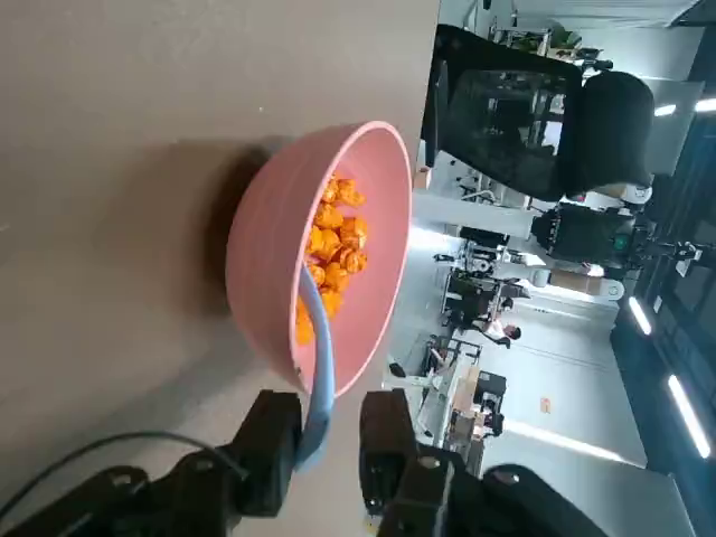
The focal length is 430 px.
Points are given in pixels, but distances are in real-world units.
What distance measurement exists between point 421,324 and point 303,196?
17.779ft

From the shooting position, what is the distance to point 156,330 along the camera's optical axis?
0.171m

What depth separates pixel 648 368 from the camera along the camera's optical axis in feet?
21.653

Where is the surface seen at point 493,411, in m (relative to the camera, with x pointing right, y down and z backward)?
(0.749, 0.781, -2.441)

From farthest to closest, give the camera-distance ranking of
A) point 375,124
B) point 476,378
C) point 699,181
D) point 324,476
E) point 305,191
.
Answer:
point 699,181
point 476,378
point 324,476
point 375,124
point 305,191

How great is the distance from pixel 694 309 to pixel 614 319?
1.792 metres

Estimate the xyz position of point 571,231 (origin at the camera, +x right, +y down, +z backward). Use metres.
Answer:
(0.890, -0.179, -1.829)

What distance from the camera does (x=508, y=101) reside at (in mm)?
1180

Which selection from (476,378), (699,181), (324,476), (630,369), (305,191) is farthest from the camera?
(630,369)

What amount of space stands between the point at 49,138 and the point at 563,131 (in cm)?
125.2

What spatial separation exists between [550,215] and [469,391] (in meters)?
1.051

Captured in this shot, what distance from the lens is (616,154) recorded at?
1.077 metres

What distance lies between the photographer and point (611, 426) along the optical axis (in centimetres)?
621.2

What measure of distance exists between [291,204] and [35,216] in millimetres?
76

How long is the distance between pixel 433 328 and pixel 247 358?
21.105 ft

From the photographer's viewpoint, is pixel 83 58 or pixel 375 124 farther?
pixel 375 124

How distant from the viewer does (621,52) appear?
6825 millimetres

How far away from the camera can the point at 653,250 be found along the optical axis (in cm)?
175.6

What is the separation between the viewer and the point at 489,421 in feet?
15.573

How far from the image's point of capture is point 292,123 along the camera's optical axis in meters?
0.229

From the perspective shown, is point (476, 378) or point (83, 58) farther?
point (476, 378)

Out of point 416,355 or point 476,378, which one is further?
point 416,355

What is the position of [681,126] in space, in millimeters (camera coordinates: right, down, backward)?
(4973, -2271, -6658)
